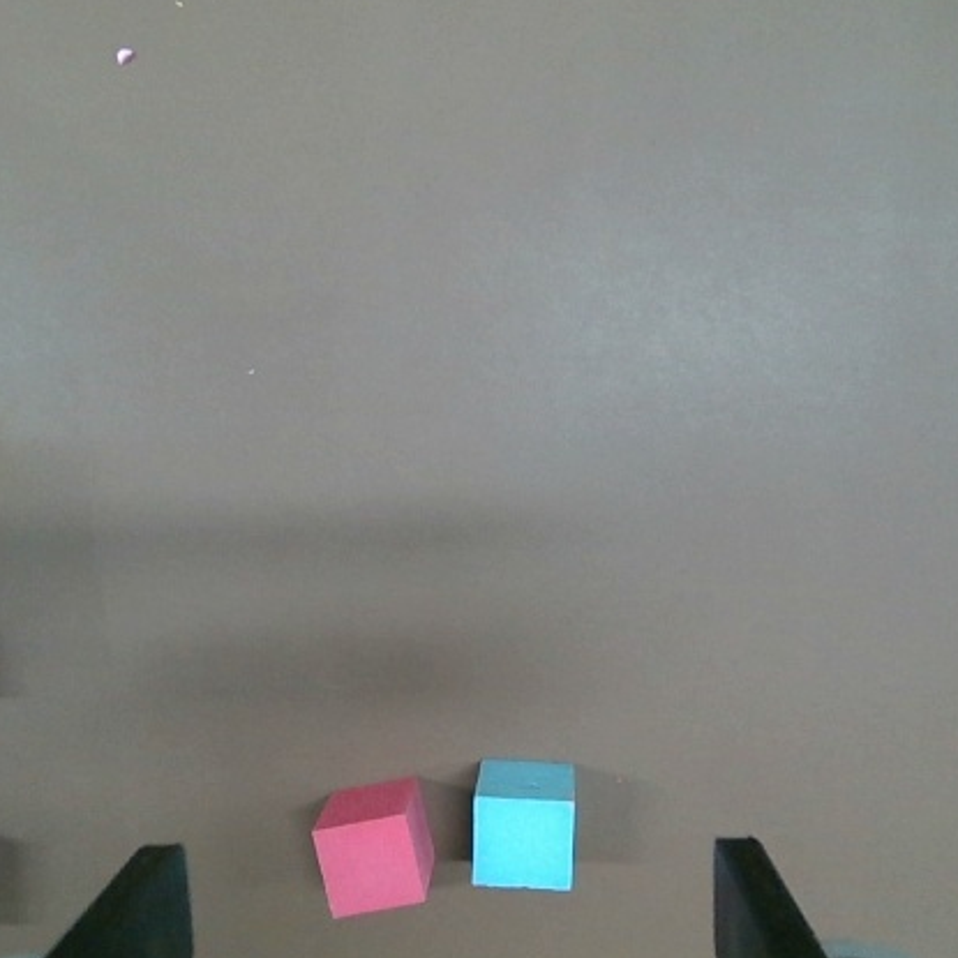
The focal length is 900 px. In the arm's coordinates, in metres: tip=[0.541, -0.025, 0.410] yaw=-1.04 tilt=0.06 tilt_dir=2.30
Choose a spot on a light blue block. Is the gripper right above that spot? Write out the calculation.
Light blue block: pixel (525, 799)
Spot straight below the gripper: (527, 538)
Offset right in the picture ≈ -0.002 m
Offset up in the picture ≈ -0.153 m
Picture right, in the arm's axes = (cos(yaw), sin(yaw)) = (cos(-1.04), sin(-1.04)) = (0.506, -0.862)
Picture up, in the arm's axes = (-sin(yaw), cos(yaw)) = (0.862, 0.506)
Move = offset right × picture right + offset up × picture up = -0.002 × (0.506, -0.862) + (-0.153) × (0.862, 0.506) = (-0.133, -0.076) m
Goal = tip + move = (0.541, -0.025) + (-0.133, -0.076) = (0.408, -0.101) m
Distance to move = √((-0.133)² + (-0.076)²) = 0.153 m
Lined up (within 0.02 m)? 0.153 ≥ 0.02, so no
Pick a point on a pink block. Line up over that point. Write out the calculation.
Pink block: pixel (372, 834)
Spot straight below the gripper: (527, 538)
Offset right in the picture ≈ -0.094 m
Offset up in the picture ≈ -0.174 m
Picture right, in the arm's axes = (cos(yaw), sin(yaw)) = (cos(-1.04), sin(-1.04)) = (0.506, -0.862)
Picture up, in the arm's axes = (-sin(yaw), cos(yaw)) = (0.862, 0.506)
Move = offset right × picture right + offset up × picture up = -0.094 × (0.506, -0.862) + (-0.174) × (0.862, 0.506) = (-0.198, -0.007) m
Goal = tip + move = (0.541, -0.025) + (-0.198, -0.007) = (0.343, -0.032) m
Distance to move = √((-0.198)² + (-0.007)²) = 0.198 m
Already lined up (within 0.02 m)? 0.198 ≥ 0.02, so no
